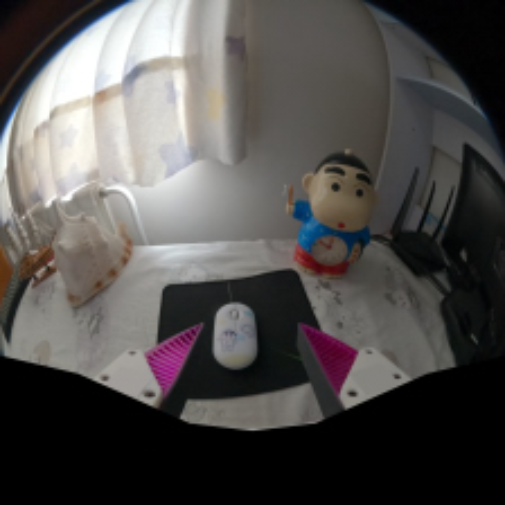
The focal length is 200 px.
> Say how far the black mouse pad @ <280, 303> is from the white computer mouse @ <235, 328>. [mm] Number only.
94
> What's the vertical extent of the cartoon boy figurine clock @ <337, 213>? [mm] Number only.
214
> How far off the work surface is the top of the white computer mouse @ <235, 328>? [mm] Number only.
27
